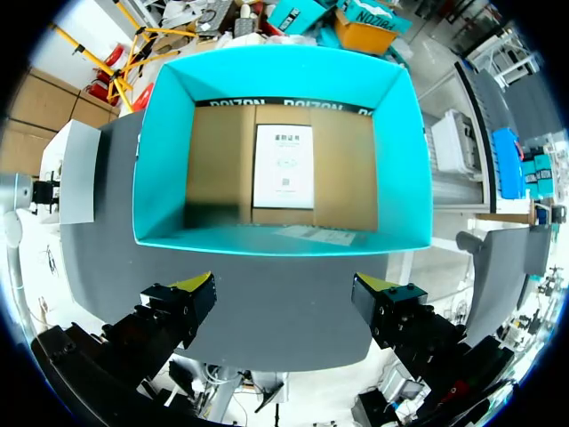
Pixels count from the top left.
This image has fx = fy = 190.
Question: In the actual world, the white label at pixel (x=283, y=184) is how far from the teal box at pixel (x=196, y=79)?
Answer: 26.2 cm

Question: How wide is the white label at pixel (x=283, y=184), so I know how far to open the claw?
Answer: 11.1 cm

